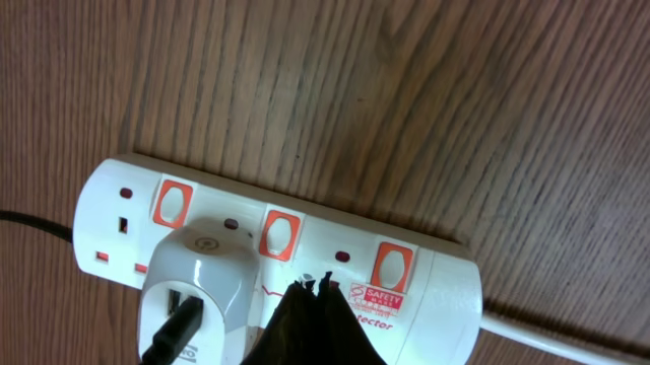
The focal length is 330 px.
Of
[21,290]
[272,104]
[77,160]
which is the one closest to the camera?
[272,104]

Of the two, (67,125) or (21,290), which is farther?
(21,290)

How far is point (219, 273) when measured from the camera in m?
0.13

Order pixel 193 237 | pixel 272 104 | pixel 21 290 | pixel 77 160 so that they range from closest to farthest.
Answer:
1. pixel 193 237
2. pixel 272 104
3. pixel 77 160
4. pixel 21 290

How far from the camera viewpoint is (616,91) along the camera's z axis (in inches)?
5.58

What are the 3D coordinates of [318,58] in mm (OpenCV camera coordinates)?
(-2, -57, 154)

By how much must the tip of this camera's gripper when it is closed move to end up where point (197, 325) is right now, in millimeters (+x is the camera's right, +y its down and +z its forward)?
(-47, 20, 30)

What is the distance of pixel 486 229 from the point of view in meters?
0.17

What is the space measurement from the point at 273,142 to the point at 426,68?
0.08 meters

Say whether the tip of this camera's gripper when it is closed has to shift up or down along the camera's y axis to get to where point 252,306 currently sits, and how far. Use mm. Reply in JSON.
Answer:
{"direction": "down", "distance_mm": 19}

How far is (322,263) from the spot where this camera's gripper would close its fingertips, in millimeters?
59

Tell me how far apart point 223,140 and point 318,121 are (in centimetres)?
5.0

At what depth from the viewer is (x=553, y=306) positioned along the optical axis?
0.561 ft

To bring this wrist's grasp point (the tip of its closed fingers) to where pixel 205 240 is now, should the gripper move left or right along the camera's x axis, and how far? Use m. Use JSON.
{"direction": "left", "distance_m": 0.049}

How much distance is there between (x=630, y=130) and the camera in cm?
14.5

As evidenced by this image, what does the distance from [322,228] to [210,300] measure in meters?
0.06

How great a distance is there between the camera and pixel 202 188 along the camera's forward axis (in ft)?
0.52

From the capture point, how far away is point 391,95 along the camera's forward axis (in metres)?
0.15

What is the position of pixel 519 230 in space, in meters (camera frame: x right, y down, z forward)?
(0.098, 0.025, 0.163)

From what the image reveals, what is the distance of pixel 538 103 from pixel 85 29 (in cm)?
22.2

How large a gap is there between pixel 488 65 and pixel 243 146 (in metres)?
0.12

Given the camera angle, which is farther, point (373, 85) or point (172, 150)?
point (172, 150)

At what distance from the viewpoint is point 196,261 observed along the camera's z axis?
126mm

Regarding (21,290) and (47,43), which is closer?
(47,43)

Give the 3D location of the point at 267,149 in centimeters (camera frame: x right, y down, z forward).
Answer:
(-2.8, -1.6, 16.9)

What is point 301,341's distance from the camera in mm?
63

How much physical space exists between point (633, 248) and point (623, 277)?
0.02 meters
